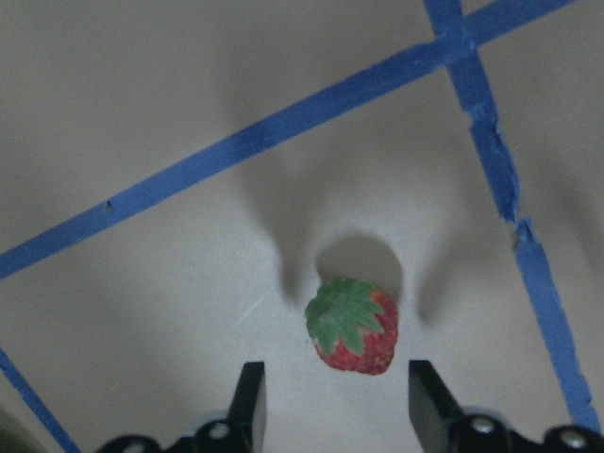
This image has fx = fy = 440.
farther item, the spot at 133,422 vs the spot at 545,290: spot at 133,422
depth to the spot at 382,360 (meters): 0.15
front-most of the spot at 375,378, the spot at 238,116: spot at 238,116
